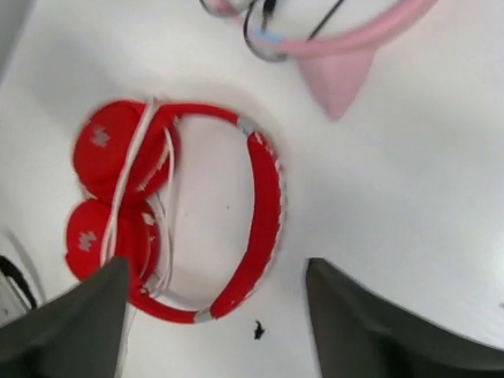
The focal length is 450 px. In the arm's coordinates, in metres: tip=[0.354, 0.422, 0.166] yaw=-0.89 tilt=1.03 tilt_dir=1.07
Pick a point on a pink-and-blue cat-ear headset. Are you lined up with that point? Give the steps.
Pink-and-blue cat-ear headset: at (336, 61)
Where the gripper would land if lowered vertically: (363, 247)
Offset right in the image: about -0.006 m
Offset up in the image: about 0.120 m
Image right, in the arm's axes = (cos(yaw), sin(yaw)) = (cos(-0.89), sin(-0.89)) = (0.629, -0.777)
Image up, in the arm's axes = (-sin(yaw), cos(yaw)) = (0.777, 0.629)
Move = offset right * image right + offset up * image up = -0.006 * (0.629, -0.777) + 0.120 * (0.777, 0.629) = (0.089, 0.080) m
New position = tip + move = (0.354, 0.422) + (0.089, 0.080) = (0.443, 0.502) m
Distance to move = sqrt(0.089^2 + 0.080^2) = 0.120 m
Lined up (within 0.02 m)? 0.120 >= 0.02, so no
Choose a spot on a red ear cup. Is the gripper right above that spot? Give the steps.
Red ear cup: at (104, 141)
Where the gripper would land if lowered vertically: (363, 247)
Offset right in the image: about -0.182 m
Offset up in the image: about 0.082 m
Image right, in the arm's axes = (cos(yaw), sin(yaw)) = (cos(-0.89), sin(-0.89)) = (0.629, -0.777)
Image up, in the arm's axes = (-sin(yaw), cos(yaw)) = (0.777, 0.629)
Move = offset right * image right + offset up * image up = -0.182 * (0.629, -0.777) + 0.082 * (0.777, 0.629) = (-0.051, 0.193) m
New position = tip + move = (0.354, 0.422) + (-0.051, 0.193) = (0.303, 0.615) m
Distance to move = sqrt((-0.051)^2 + 0.193^2) = 0.200 m
Lined up (within 0.02 m)? 0.200 >= 0.02, so no
